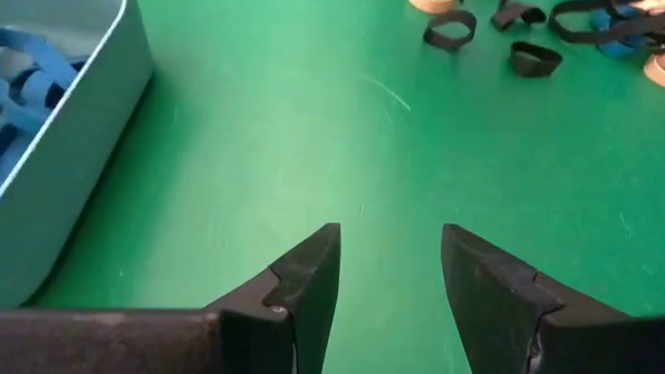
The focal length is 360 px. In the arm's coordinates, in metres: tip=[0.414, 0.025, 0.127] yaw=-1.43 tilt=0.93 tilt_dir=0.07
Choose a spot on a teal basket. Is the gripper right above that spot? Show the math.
Teal basket: at (73, 7)
Spot straight below the gripper: (357, 324)
Offset right in the image ≈ -0.234 m
Offset up in the image ≈ 0.227 m
Image right, in the arm's axes = (cos(yaw), sin(yaw)) = (cos(-1.43), sin(-1.43)) = (0.140, -0.990)
Image up, in the arm's axes = (-sin(yaw), cos(yaw)) = (0.990, 0.140)
Move = offset right × image right + offset up × image up = -0.234 × (0.140, -0.990) + 0.227 × (0.990, 0.140) = (0.192, 0.263) m
Goal = tip + move = (0.414, 0.025) + (0.192, 0.263) = (0.606, 0.288) m
Distance to move = √(0.192² + 0.263²) = 0.326 m
Lined up (within 0.02 m)? 0.326 ≥ 0.02, so no
